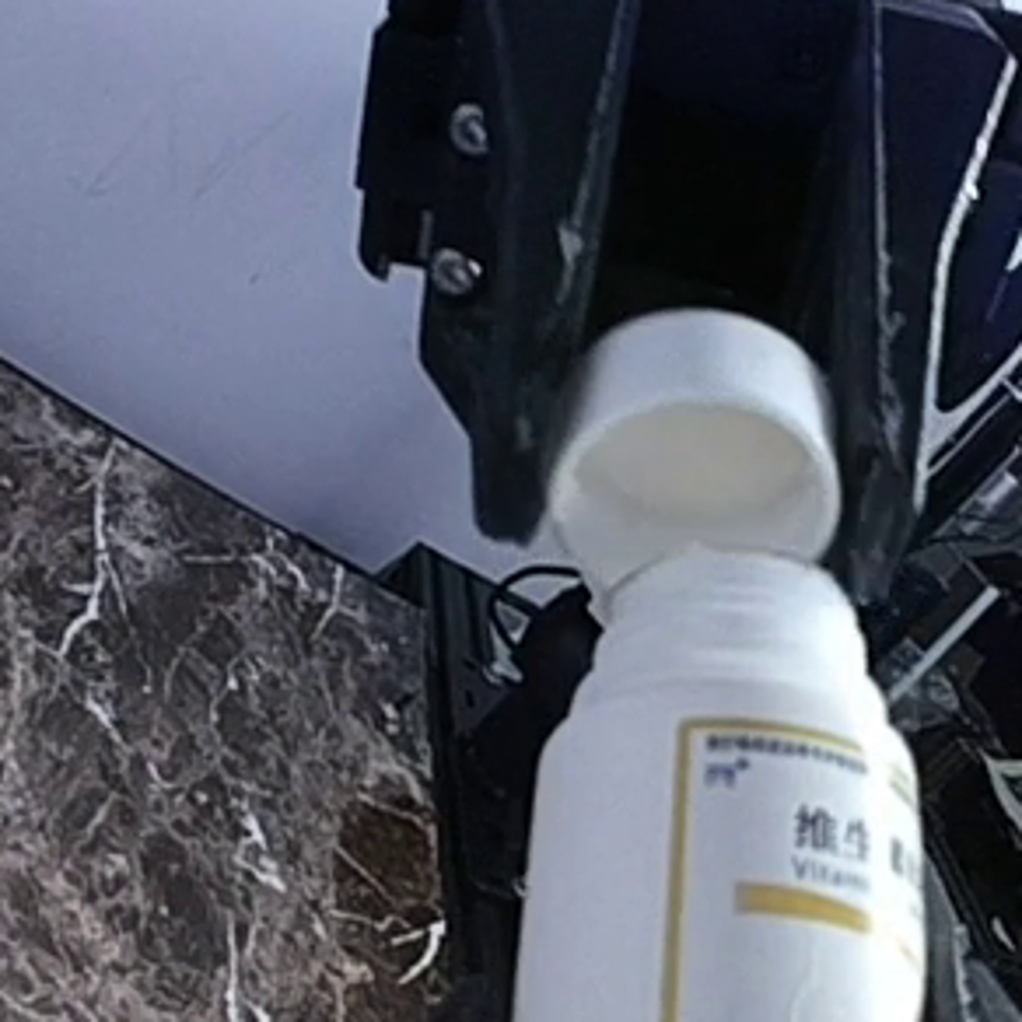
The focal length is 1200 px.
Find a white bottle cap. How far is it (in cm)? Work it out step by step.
Pixel: (694, 442)
Endpoints: (552, 483), (827, 414)
Apparent span = sqrt((827 - 552)**2 + (483 - 414)**2) = 284 px
True span ~ 2.5 cm
Distance = focal length * true span / apparent span = 1200 * 2.5 / 284 = 10.6 cm
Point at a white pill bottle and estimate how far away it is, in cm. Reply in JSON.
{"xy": [715, 1009], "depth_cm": 7.4}
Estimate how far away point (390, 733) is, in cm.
65.7
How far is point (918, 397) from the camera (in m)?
0.11
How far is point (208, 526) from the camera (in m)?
0.68
